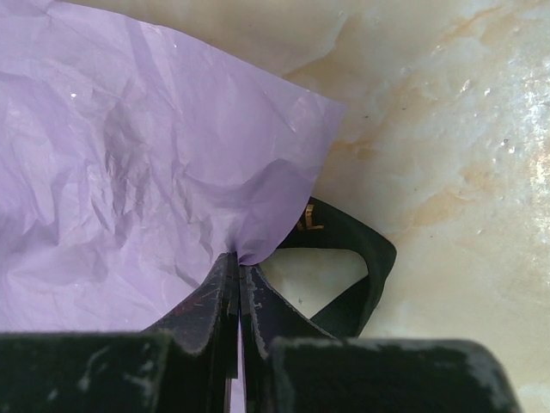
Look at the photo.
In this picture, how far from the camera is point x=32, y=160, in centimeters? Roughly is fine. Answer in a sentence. The distance from the camera to point x=32, y=160 is 17 cm.
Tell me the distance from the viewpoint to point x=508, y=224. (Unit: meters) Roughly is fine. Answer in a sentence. Point x=508, y=224 is at a depth of 0.11 m.
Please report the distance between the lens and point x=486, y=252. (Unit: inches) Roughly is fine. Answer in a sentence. The distance from the camera to point x=486, y=252 is 5 in.
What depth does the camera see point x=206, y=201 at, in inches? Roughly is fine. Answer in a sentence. From the lens, point x=206, y=201 is about 6 in away.
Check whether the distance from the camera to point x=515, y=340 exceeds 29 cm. No.
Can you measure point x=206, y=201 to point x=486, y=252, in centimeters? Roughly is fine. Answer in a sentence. The vector from point x=206, y=201 to point x=486, y=252 has a length of 10 cm.
